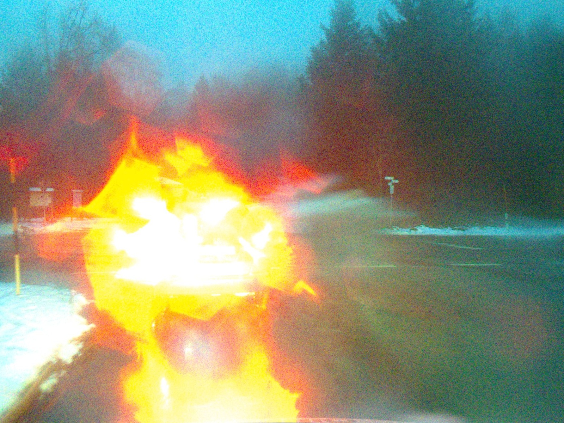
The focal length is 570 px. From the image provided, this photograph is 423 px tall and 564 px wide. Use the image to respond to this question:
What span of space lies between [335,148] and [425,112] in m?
7.18

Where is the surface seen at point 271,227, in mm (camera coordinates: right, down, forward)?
(-146, 220, 8051)

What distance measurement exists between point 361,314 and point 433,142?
34752mm

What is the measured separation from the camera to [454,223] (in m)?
33.7

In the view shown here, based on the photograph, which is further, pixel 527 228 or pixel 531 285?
pixel 527 228

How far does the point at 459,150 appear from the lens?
142 ft

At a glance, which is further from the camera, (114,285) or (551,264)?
(551,264)

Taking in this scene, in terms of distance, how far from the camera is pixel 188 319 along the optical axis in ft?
24.6

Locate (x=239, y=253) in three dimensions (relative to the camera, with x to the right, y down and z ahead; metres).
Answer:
(-0.58, 0.55, 7.78)

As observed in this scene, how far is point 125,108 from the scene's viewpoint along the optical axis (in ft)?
144

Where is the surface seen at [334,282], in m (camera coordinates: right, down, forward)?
(1.01, 1.30, 10.97)

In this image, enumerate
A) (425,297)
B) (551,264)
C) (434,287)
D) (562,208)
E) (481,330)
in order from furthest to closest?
(562,208) → (551,264) → (434,287) → (425,297) → (481,330)

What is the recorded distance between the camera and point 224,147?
7.78 m

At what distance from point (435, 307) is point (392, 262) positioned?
5.81m

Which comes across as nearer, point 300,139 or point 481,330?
point 481,330

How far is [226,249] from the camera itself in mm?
7758

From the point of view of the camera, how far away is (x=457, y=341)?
6467 mm

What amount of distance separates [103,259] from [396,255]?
27.0 ft

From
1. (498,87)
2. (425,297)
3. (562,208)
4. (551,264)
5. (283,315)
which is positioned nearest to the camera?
(283,315)

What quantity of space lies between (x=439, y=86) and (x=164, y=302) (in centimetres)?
3910

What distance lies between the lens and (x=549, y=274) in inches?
492

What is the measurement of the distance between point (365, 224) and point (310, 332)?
26.3m

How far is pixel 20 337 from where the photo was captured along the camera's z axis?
5.66 m
